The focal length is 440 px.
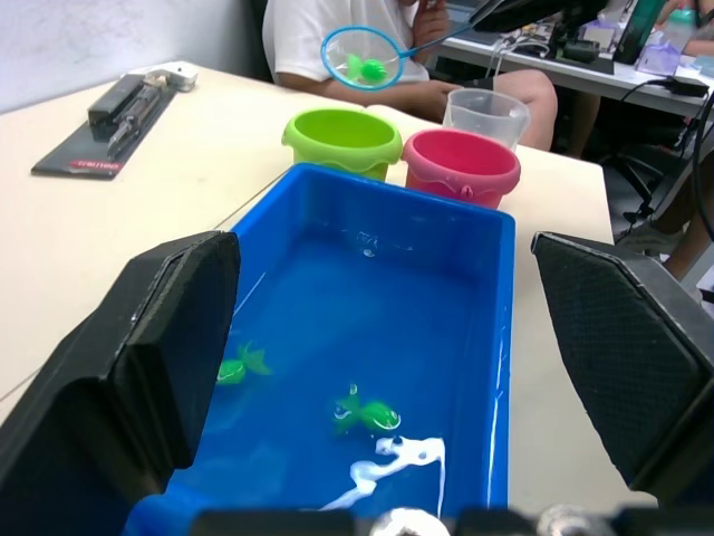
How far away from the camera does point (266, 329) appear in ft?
1.03

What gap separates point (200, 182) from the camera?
49.9 cm

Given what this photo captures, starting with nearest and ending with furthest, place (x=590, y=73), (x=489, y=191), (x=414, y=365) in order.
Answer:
1. (x=414, y=365)
2. (x=489, y=191)
3. (x=590, y=73)

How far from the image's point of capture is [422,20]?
93.5 centimetres

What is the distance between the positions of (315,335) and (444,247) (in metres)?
0.14

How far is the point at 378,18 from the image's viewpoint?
3.022 ft

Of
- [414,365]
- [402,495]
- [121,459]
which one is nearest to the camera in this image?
[121,459]

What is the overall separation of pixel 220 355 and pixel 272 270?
0.29 m

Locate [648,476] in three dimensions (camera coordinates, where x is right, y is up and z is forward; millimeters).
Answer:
(44, -32, 65)

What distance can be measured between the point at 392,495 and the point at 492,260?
0.19 meters

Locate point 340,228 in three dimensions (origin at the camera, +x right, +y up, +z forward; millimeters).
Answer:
(-13, 35, 396)

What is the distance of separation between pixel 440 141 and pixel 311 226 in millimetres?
181

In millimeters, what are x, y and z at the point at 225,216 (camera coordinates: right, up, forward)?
(-131, 52, 445)

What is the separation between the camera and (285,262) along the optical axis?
0.38 m

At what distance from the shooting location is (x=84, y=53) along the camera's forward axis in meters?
0.68

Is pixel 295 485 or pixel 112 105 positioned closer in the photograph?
pixel 295 485

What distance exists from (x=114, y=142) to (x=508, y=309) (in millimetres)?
492

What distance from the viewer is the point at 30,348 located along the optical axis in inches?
11.56

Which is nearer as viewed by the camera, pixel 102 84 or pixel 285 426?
pixel 285 426

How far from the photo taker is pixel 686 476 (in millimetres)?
60

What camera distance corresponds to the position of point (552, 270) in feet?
0.30

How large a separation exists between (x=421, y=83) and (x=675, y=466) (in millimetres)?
915

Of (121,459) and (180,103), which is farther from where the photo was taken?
(180,103)
